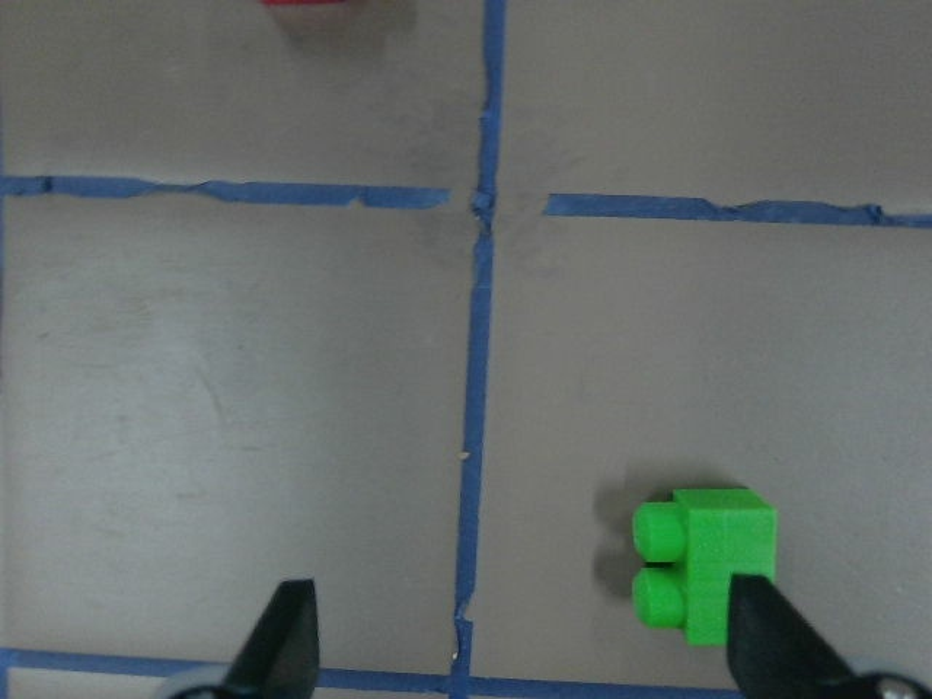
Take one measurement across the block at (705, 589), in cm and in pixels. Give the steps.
True span ≈ 6.7 cm
Edges: (705, 490), (705, 644)
Span in the image = 644 - 490 = 154 px
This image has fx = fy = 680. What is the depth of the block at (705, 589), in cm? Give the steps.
Distance from the camera = focal length × true span / span in the image = 680 × 6.7 / 154 = 29.6 cm
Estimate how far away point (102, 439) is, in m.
0.336
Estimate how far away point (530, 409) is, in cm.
32.4
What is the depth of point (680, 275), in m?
0.314
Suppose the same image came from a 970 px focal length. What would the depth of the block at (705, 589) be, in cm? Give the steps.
Distance from the camera = focal length × true span / span in the image = 970 × 6.7 / 154 = 42.2 cm
